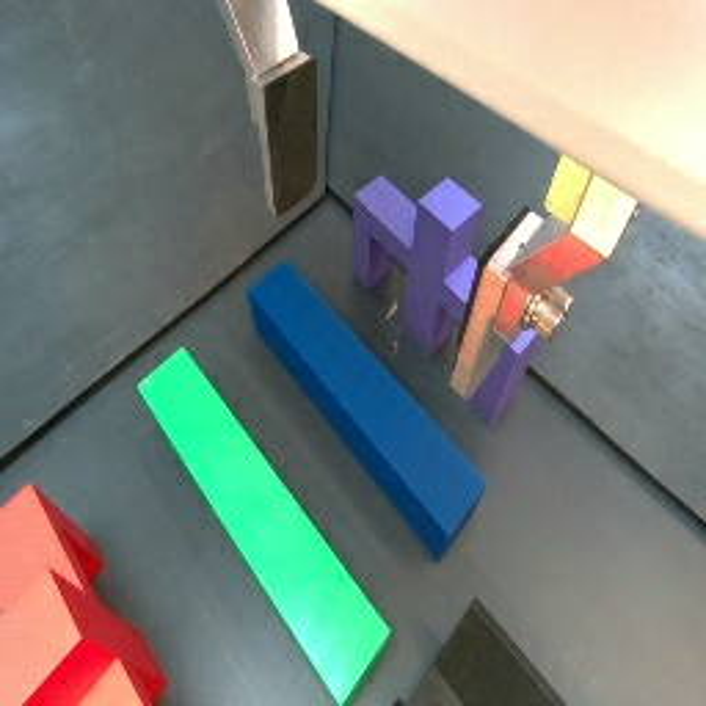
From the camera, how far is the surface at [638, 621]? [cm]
25.8 centimetres
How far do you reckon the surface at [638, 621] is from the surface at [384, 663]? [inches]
6.1 inches
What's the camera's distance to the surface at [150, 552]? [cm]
27.8 centimetres
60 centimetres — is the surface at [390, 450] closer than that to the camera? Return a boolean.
True
